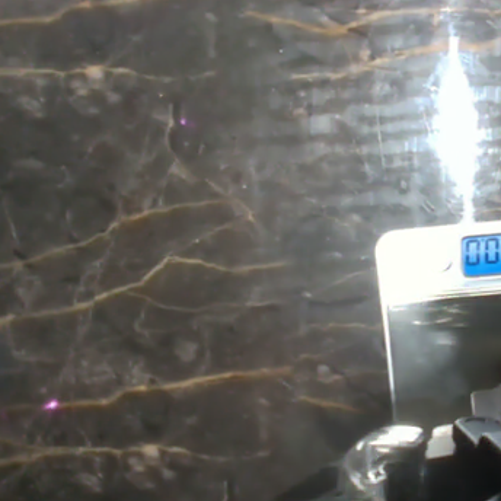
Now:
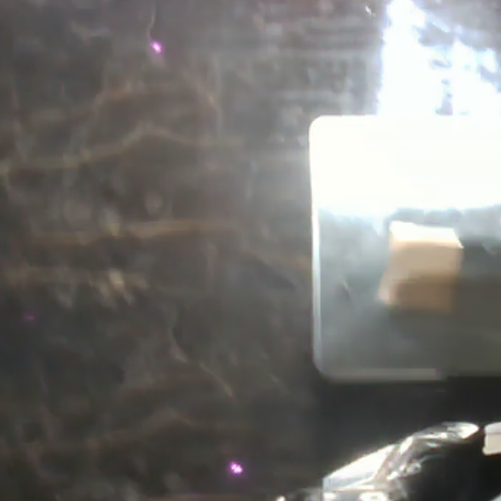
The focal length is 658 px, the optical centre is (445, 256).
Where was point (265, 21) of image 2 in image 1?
[308, 112]
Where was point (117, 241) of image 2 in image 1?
[145, 396]
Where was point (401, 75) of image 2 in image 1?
[481, 164]
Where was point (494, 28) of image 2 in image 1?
out of view
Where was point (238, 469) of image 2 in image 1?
out of view
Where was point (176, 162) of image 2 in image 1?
[211, 295]
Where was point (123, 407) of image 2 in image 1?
out of view
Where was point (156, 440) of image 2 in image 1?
out of view
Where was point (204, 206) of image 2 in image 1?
[247, 345]
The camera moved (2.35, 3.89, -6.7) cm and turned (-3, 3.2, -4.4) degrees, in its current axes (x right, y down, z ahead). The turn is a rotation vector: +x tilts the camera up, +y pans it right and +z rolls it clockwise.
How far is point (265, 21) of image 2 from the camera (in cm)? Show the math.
Match in image 1: (308, 112)
Lens distortion: small
Without the rotation = (308, 112) rotated by (3, -3.2, 4.4) degrees = (280, 61)
Shift in y = 61 − 21 = 40 px
Pixels from centre = 61 − 256 = -195 px
Depth = (focal length × move down − pixels from centre × move ahead) ÷ shift = (658 × 3.89 − (-195) × (-6.7)) ÷ 40 = (2559.62 − 1306.5) ÷ 40 = 1253.12 ÷ 40 = 31.3 cm
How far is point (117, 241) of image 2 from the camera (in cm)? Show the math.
Match in image 1: (145, 396)
Lens distortion: small
Without the rotation = (145, 396) rotated by (3, -3.2, 4.4) degrees = (94, 339)
Shift in y = 339 − 241 = 98 px
Pixels from centre = 339 − 256 = 83 px
Depth = (focal length × move down − pixels from centre × move ahead) ÷ shift = (658 × 3.89 − 83 × (-6.7)) ÷ 98 = (2559.62 − (-556.1)) ÷ 98 = 3115.72 ÷ 98 = 31.8 cm
